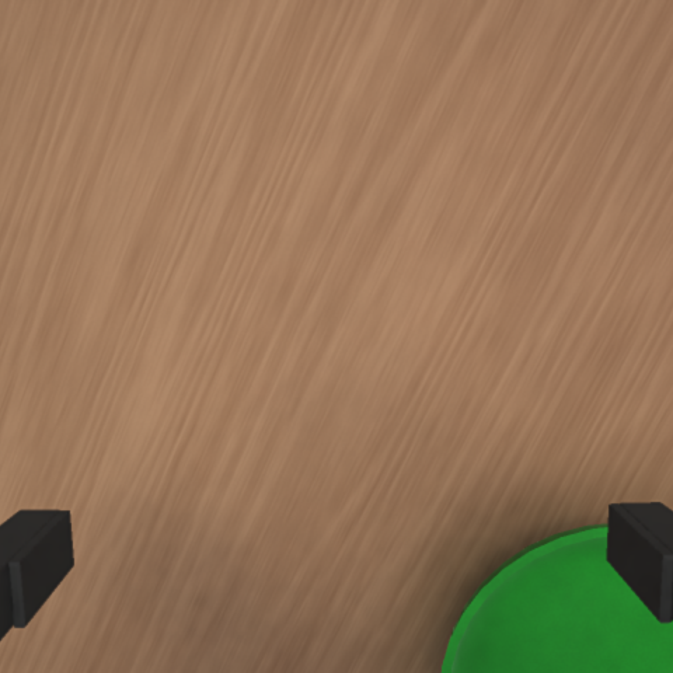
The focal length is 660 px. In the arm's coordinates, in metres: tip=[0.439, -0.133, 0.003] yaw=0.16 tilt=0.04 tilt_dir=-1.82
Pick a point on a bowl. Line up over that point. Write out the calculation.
Bowl: at (565, 617)
Where the gripper would land: (339, 396)
Offset right in the picture ≈ 0.076 m
Offset up in the picture ≈ -0.077 m
Picture right, in the arm's axes = (cos(yaw), sin(yaw)) = (cos(0.16), sin(0.16)) = (0.987, 0.159)
Picture up, in the arm's axes = (-sin(yaw), cos(yaw)) = (-0.159, 0.987)
Move = offset right × picture right + offset up × picture up = 0.076 × (0.987, 0.159) + (-0.077) × (-0.159, 0.987) = (0.087, -0.064) m
Goal = tip + move = (0.439, -0.133) + (0.087, -0.064) = (0.526, -0.197) m
Length of the move = √(0.087² + (-0.064)²) = 0.108 m
Lined up before the move (within 0.02 m)? 0.108 ≥ 0.02, so no
